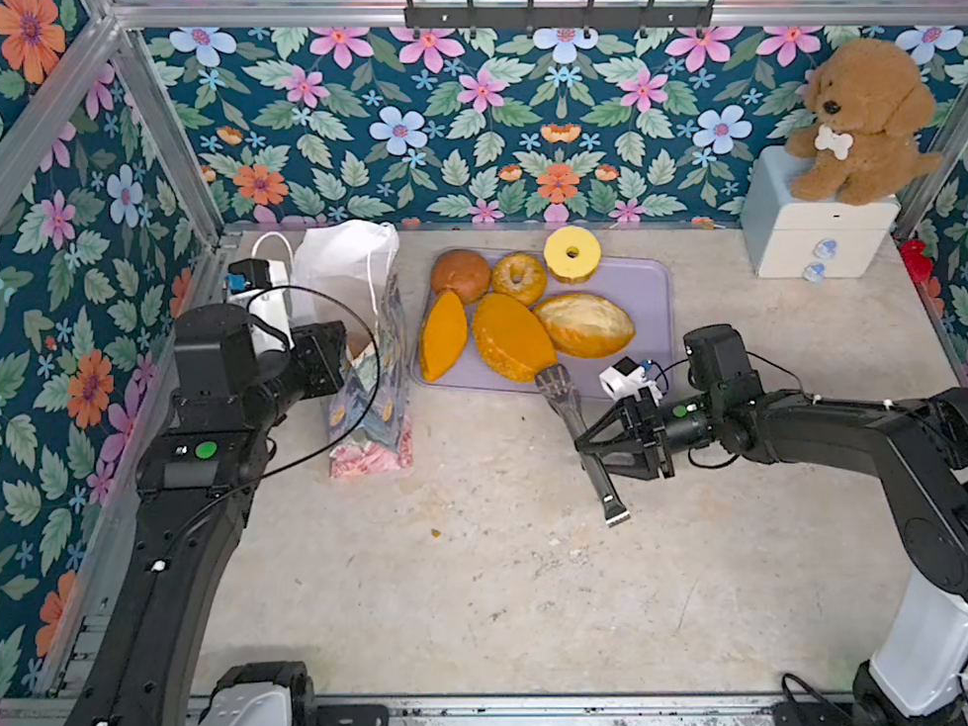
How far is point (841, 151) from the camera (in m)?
0.973
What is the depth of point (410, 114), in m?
1.100
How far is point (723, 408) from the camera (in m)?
0.781
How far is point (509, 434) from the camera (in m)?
0.989
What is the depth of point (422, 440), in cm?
98.3
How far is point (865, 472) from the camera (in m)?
0.591
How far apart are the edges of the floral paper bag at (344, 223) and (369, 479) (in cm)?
33.5
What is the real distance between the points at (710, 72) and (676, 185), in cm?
21.3
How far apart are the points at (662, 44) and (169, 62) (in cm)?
69.8
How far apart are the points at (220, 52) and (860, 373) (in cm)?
102.1
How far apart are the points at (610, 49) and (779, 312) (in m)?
0.472
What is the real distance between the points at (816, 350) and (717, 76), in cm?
42.8
